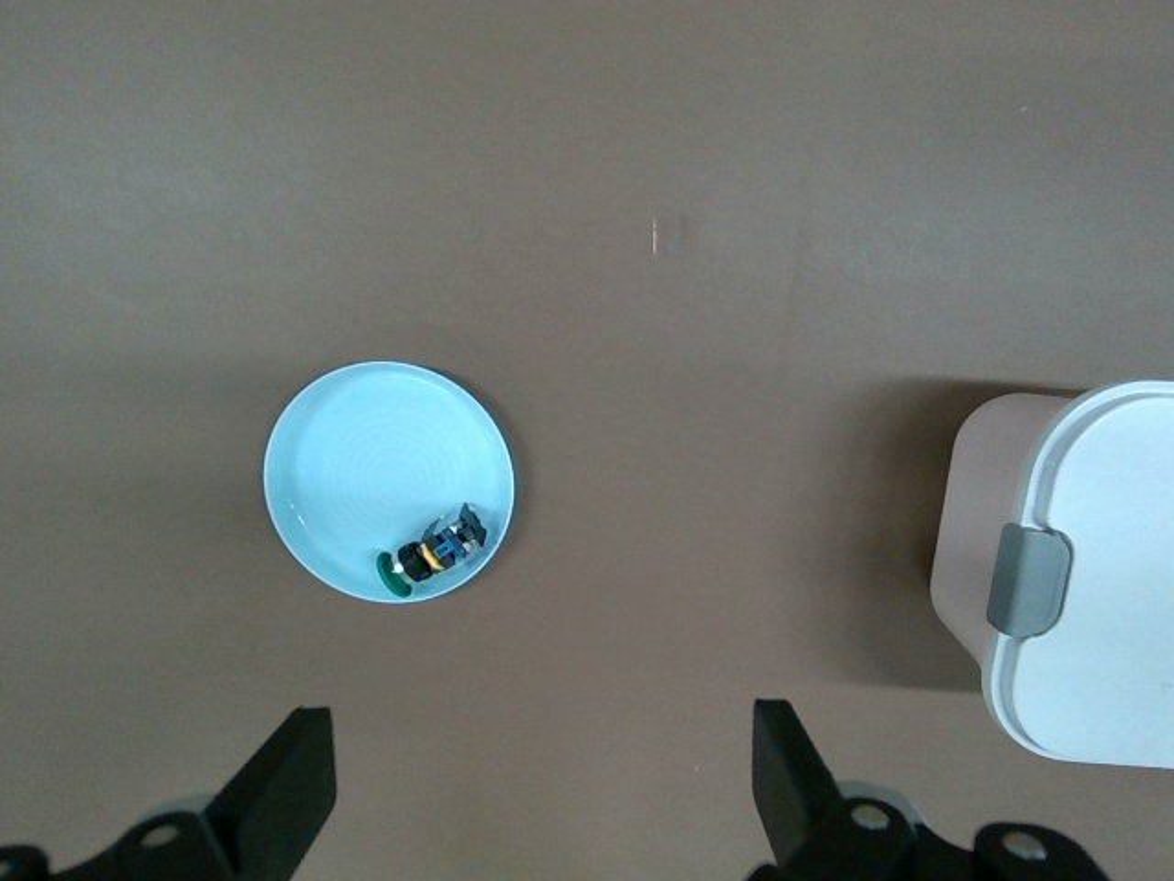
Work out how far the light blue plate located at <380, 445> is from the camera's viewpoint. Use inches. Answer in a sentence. Measured from the camera, the light blue plate located at <380, 445> is 21.2 inches away.
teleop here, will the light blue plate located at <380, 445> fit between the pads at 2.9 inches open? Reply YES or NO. NO.
